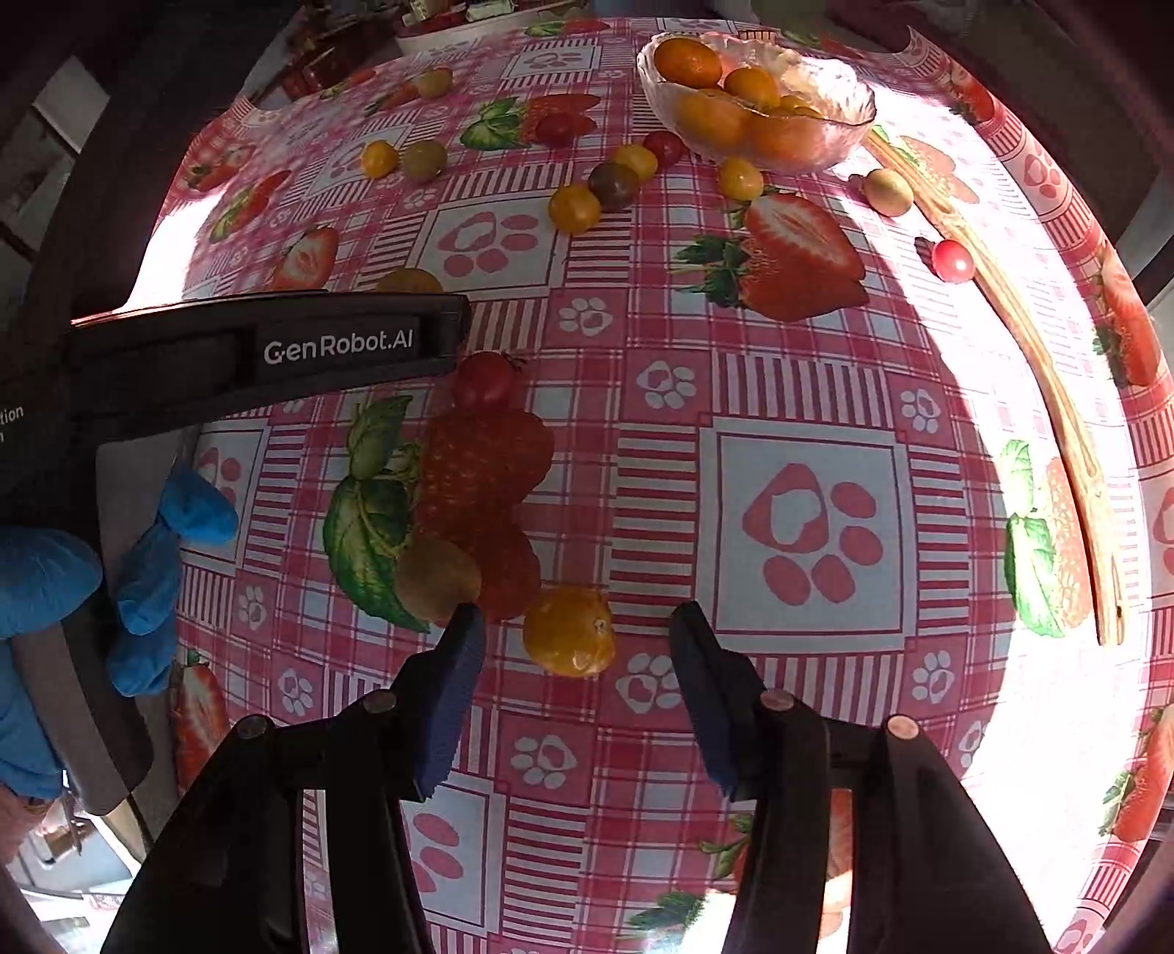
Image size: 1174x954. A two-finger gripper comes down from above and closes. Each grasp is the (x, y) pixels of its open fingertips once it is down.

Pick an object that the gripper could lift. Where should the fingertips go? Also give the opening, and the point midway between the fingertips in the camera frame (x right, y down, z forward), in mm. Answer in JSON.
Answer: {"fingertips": [[554, 554], [594, 709]], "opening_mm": 47, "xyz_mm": [-1, 37, 125]}

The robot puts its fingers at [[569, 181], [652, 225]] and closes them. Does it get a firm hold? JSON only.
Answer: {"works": true}

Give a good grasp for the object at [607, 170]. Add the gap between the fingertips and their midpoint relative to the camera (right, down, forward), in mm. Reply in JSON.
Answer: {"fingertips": [[571, 183], [635, 228]], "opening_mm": 46, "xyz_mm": [11, -129, 165]}

